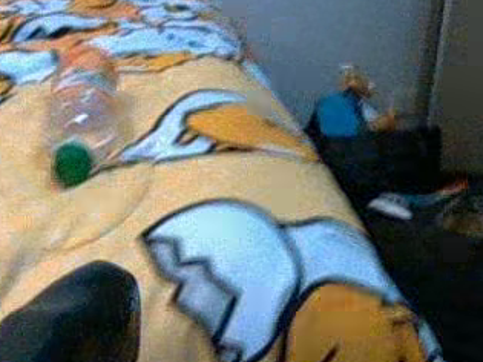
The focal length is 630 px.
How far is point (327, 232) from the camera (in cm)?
44.4
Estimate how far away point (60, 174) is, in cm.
44.1
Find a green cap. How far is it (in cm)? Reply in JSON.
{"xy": [72, 160], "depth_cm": 44.0}
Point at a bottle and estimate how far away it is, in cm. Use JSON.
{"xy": [83, 114], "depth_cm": 49.4}
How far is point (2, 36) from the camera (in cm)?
80.1
